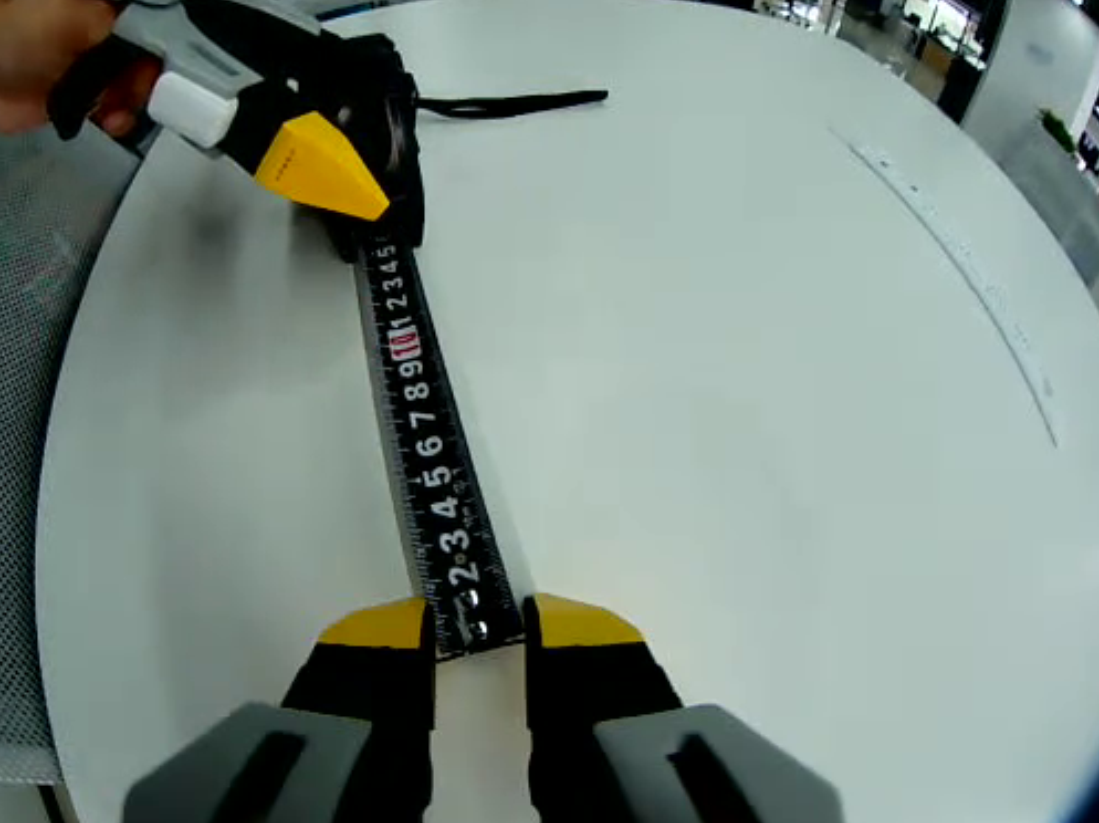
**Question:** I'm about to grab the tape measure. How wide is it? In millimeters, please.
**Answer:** The tape measure: about 24 millimetres.

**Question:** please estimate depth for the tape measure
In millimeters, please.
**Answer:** Close to 119 millimetres.

